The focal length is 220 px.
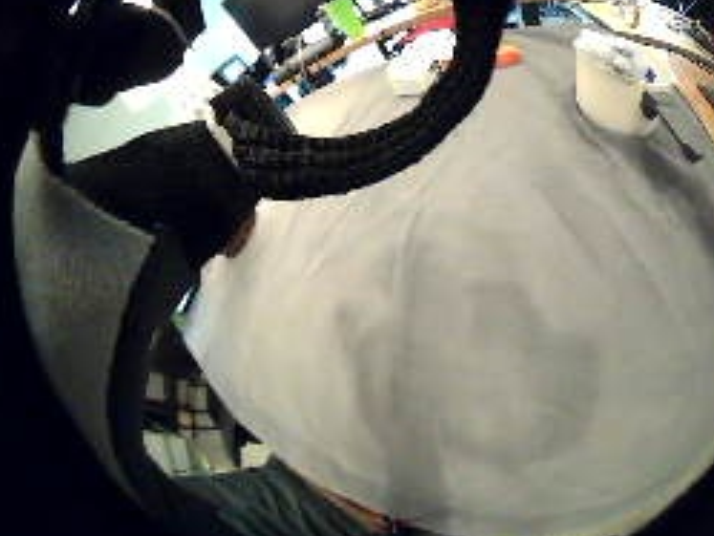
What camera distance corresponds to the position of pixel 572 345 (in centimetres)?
11.8

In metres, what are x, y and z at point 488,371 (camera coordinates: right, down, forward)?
(0.099, 0.087, 0.150)

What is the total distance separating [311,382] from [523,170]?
1.087 ft

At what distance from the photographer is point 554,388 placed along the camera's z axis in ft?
0.375

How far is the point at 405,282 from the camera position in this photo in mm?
212

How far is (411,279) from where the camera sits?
0.209 metres

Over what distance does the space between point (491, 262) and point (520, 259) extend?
25 millimetres

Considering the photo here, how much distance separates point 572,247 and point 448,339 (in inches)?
5.22

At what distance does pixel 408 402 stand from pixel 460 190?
0.214 m

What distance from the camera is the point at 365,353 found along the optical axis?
0.215m

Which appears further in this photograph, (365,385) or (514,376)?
(365,385)

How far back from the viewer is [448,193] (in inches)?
8.44

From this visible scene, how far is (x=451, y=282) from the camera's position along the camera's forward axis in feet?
0.623

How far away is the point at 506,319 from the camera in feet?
0.497

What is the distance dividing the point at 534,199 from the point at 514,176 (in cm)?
3.4

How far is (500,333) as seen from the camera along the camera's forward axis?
0.502 ft

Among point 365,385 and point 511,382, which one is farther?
point 365,385

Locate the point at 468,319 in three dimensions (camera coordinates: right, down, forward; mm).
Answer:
(92, 47, 172)

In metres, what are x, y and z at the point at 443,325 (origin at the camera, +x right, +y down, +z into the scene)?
(0.072, 0.051, 0.181)

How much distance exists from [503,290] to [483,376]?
0.073 meters

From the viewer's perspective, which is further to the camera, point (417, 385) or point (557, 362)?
point (417, 385)
